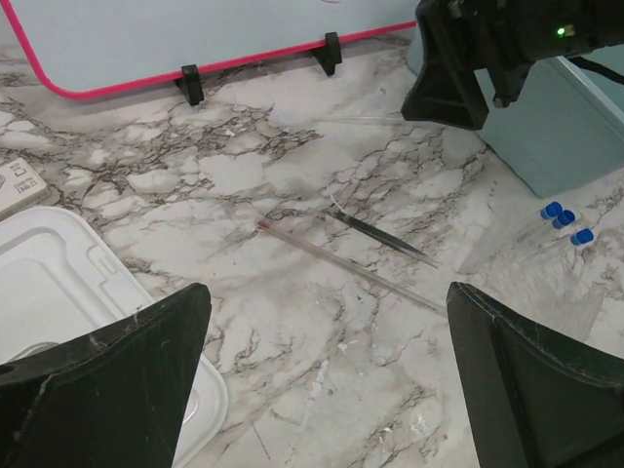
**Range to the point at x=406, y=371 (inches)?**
Depth: 14.3 in.

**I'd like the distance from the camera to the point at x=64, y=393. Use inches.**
It's roughly 2.9 in from the lens.

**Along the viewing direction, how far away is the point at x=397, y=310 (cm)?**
38.3 cm from the camera.

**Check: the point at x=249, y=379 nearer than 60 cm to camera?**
Yes

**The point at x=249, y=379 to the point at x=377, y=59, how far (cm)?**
Somewhere around 37.6 cm.

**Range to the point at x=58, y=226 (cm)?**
Estimated at 32.7 cm.

